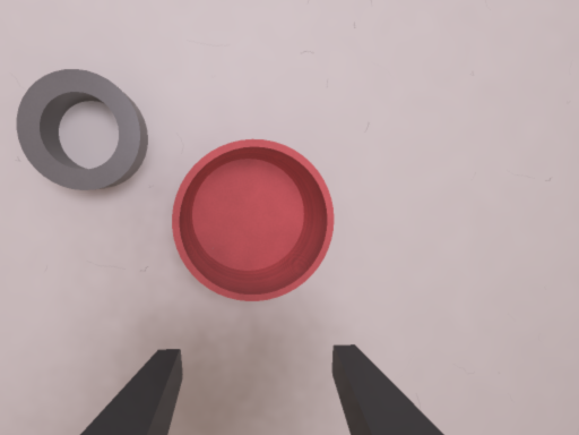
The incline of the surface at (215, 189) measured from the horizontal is 0 deg.
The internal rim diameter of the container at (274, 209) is 7 cm.
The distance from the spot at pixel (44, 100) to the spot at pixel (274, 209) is 11 cm.
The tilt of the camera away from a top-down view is 14 deg.
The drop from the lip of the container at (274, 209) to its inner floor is 3 cm.
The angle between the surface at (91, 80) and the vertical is 90 deg.
